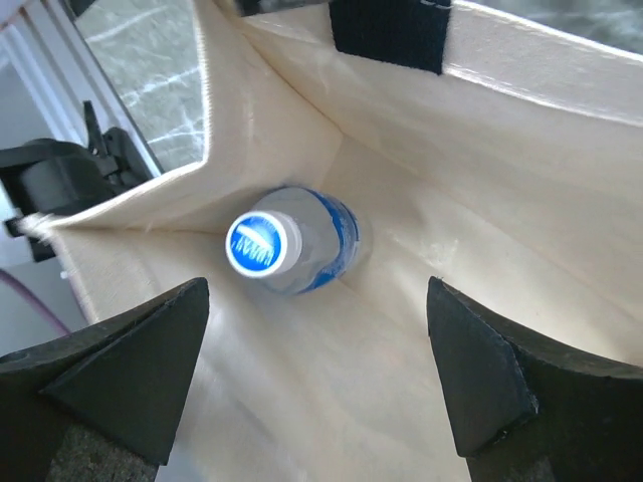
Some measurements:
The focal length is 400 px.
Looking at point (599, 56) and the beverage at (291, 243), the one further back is the beverage at (291, 243).
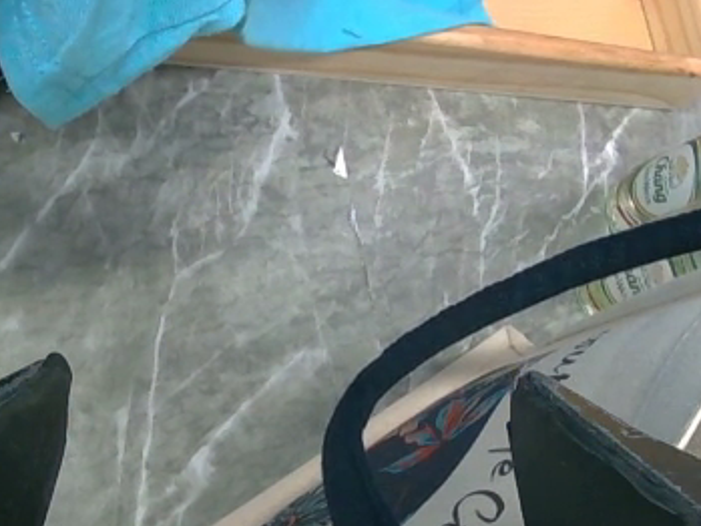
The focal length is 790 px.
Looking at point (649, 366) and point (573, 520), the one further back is point (649, 366).
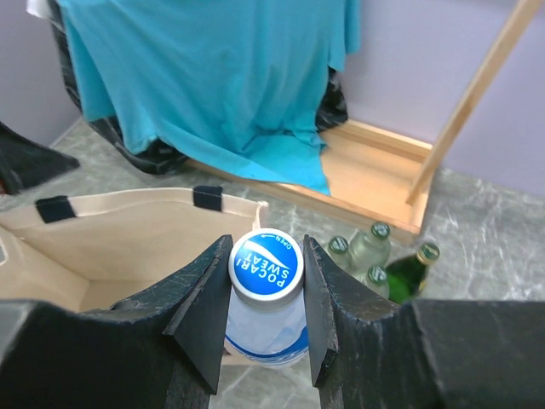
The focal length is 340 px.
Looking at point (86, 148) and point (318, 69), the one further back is point (86, 148).
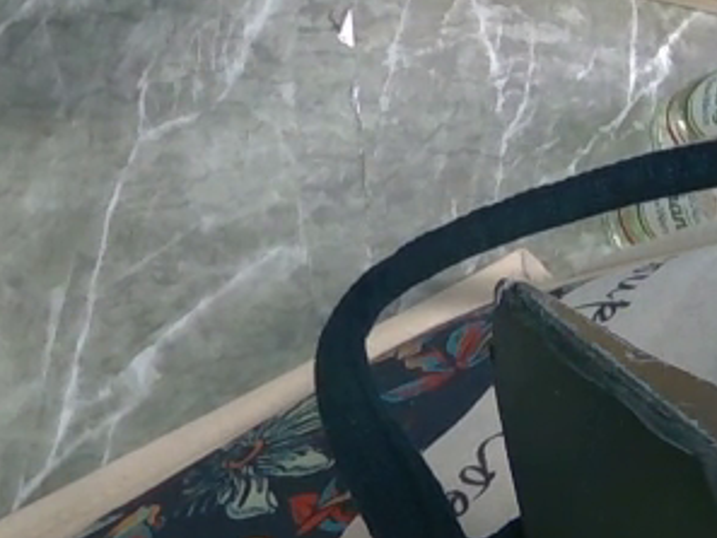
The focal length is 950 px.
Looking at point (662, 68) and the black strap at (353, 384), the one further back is point (662, 68).
